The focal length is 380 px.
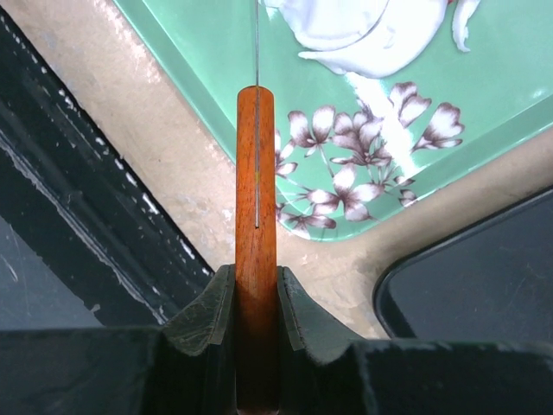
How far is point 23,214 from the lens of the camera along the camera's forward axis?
0.938 feet

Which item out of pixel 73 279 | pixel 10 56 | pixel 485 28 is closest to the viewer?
pixel 485 28

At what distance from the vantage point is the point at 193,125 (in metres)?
0.261

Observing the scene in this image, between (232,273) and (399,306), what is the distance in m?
0.211

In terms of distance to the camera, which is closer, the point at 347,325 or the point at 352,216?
the point at 352,216

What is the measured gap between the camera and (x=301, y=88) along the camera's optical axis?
24.5 centimetres

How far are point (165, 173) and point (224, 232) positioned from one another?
2.46 inches

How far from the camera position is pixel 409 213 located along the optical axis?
275 mm

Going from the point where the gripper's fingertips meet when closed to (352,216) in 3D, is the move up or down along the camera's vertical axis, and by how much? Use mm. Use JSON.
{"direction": "up", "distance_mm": 22}

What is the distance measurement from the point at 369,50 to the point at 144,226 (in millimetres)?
202

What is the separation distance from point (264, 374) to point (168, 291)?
217 mm

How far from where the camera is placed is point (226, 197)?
0.279 meters

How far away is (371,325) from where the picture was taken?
0.313 meters

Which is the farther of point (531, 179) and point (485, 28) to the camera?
point (531, 179)

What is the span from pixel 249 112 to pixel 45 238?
0.805ft

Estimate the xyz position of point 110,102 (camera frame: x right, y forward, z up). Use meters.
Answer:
(-0.116, 0.258, 0.073)

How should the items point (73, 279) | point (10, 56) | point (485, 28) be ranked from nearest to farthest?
point (485, 28)
point (10, 56)
point (73, 279)

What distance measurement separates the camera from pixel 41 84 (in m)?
0.253

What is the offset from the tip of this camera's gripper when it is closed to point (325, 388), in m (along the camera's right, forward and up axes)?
(0.013, -0.100, 0.005)

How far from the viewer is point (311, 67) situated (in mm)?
240

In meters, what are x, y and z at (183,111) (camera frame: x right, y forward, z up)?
(-0.064, 0.258, 0.066)

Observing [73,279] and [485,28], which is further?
[73,279]

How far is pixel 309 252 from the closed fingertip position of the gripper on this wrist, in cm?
14.8

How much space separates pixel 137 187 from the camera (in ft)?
0.910

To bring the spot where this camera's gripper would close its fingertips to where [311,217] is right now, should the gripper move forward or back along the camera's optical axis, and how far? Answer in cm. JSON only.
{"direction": "forward", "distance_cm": 13.2}

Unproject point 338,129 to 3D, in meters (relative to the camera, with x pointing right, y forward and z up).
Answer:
(0.041, 0.253, 0.052)

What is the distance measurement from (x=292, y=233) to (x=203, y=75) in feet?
0.421
